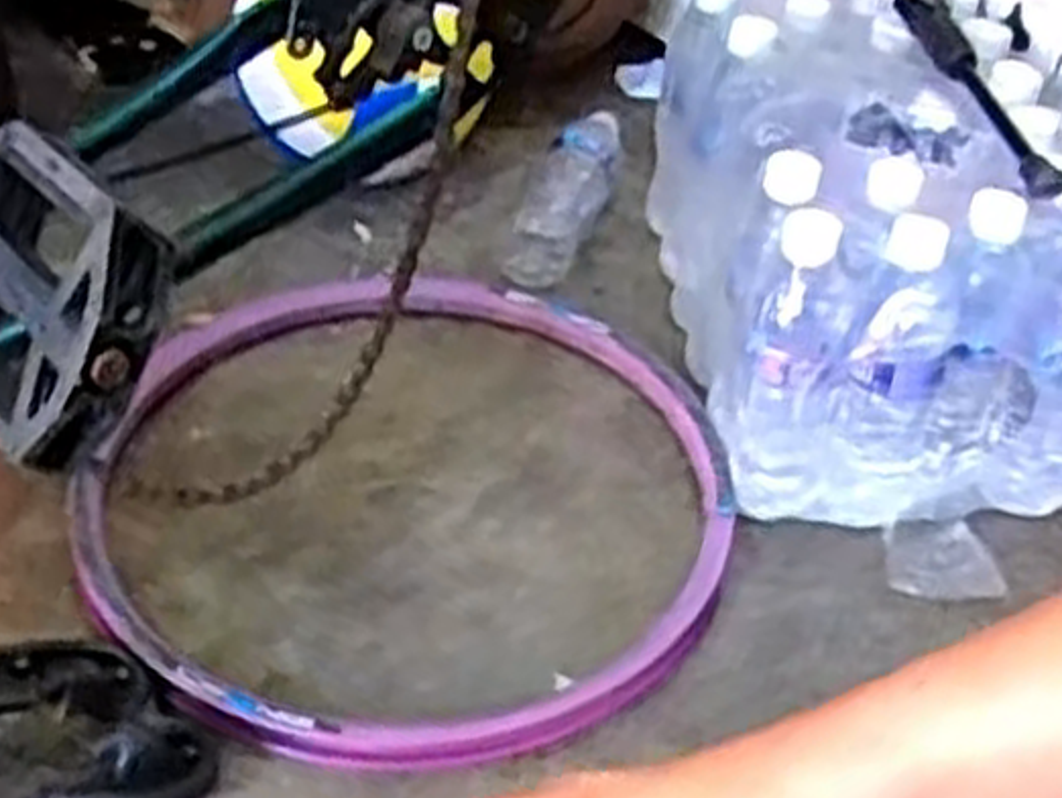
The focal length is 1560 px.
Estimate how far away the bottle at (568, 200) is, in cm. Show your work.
Endpoints: (612, 113), (515, 285)
Actual size: about 15.9 cm
Size in the image = sqrt((612 - 515)^2 + (285 - 113)^2) = 197 px
Depth = focal length * actual size / size in the image = 1560 * 15.9 / 197 = 125.9 cm
